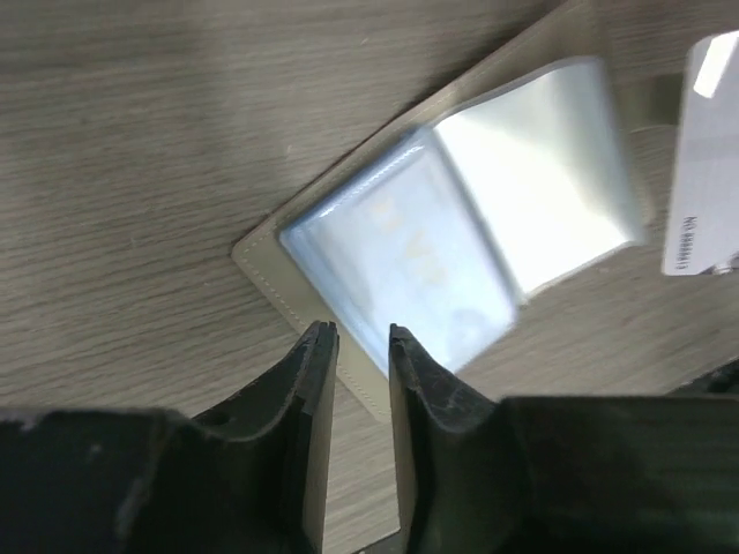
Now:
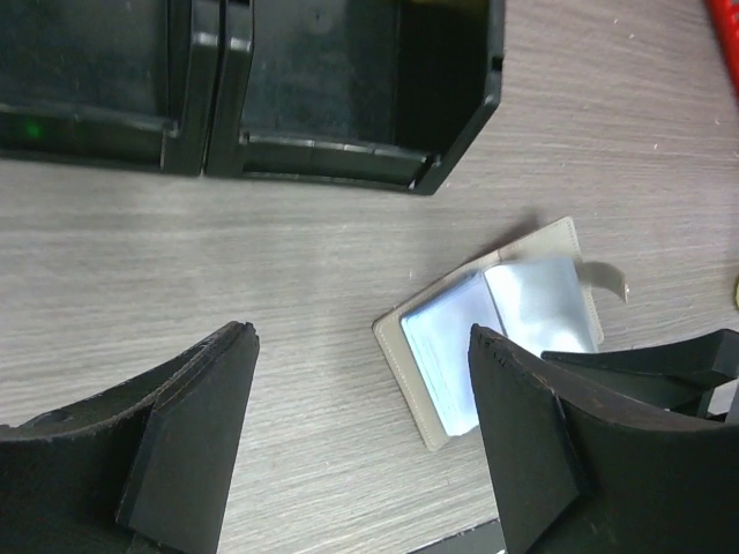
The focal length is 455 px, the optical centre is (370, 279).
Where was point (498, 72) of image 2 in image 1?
out of view
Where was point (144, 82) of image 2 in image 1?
out of view
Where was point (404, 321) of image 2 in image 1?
[287, 235]
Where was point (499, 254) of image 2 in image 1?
[459, 88]
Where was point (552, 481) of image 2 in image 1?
on the gripper
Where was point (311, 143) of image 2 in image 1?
out of view
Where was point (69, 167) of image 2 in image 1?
out of view
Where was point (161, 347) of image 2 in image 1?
out of view
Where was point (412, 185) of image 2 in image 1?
out of view
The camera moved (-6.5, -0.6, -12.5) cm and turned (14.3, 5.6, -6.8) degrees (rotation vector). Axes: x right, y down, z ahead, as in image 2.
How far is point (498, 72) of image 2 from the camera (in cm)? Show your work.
Match in image 1: out of view, so can't triangulate
Depth ≈ 19.9 cm
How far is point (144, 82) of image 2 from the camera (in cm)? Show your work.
Match in image 1: out of view, so can't triangulate
Depth ≈ 20.2 cm
